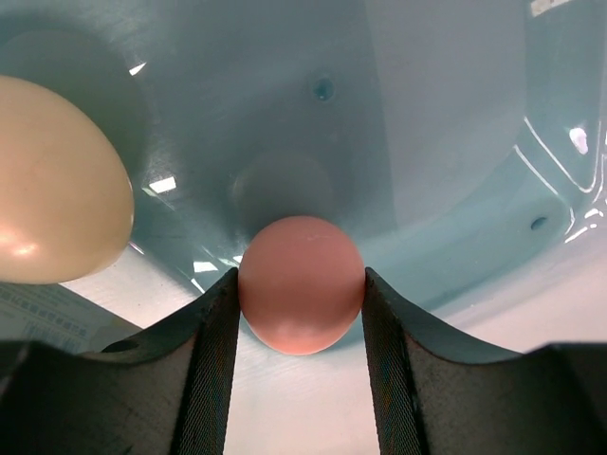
width of the pink-orange round fruit in scene (inches) = 1.7
the teal tub depth (inches) = 5.3
distant one of the cream egg, the pink-orange round fruit = pink-orange round fruit
